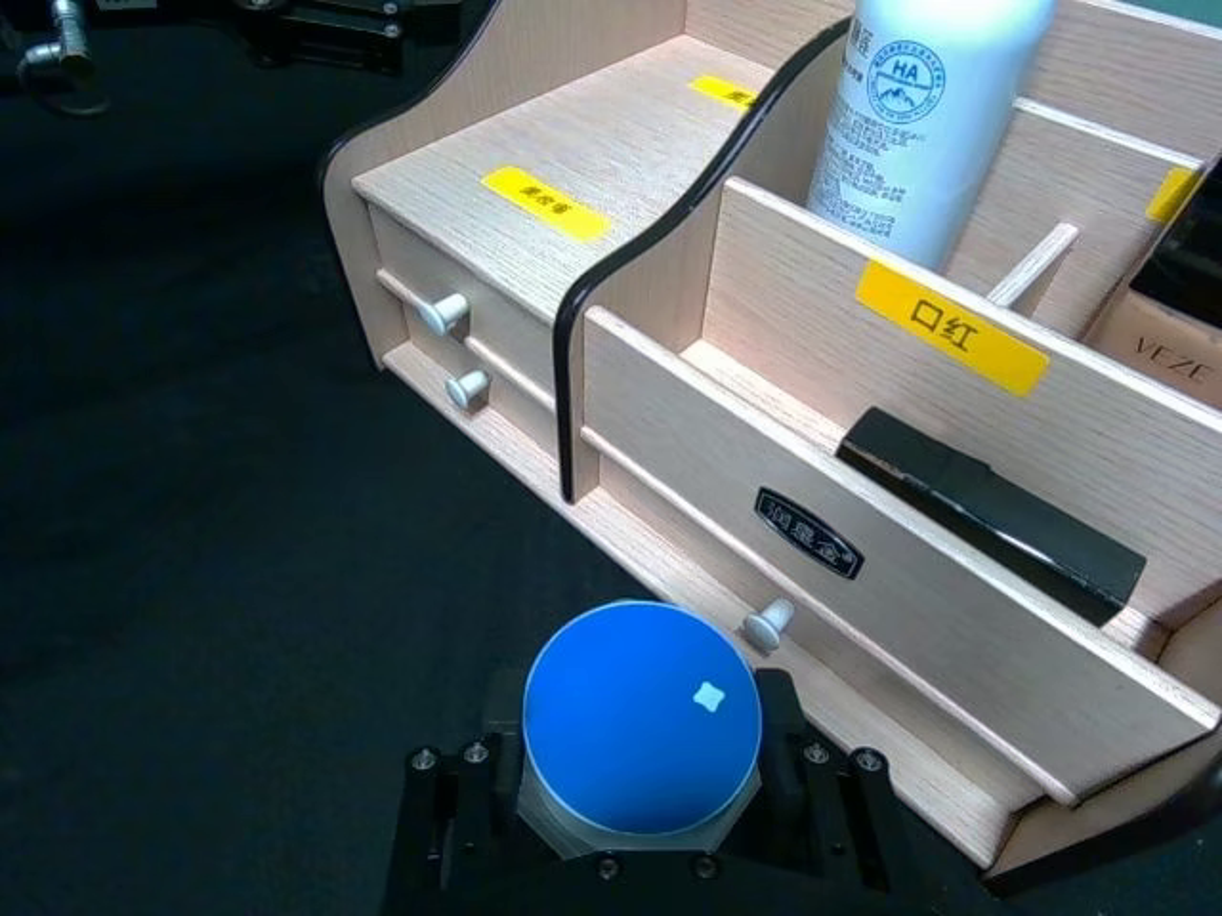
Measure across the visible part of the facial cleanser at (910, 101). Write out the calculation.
True size ≈ 4.3 cm
Opposite edges: (840, 72), (999, 138)
Apparent size = sqrt((999 - 840)^2 + (138 - 72)^2) = 172 px
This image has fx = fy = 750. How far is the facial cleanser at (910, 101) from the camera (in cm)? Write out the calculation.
Distance from the camera = focal length * true size / apparent size = 750 * 4.3 / 172 = 18.8 cm
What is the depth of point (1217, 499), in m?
0.163
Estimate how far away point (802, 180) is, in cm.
24.5
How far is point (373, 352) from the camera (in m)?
0.302
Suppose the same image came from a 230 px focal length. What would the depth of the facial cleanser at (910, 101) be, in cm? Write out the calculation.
Distance from the camera = focal length * true size / apparent size = 230 * 4.3 / 172 = 5.8 cm
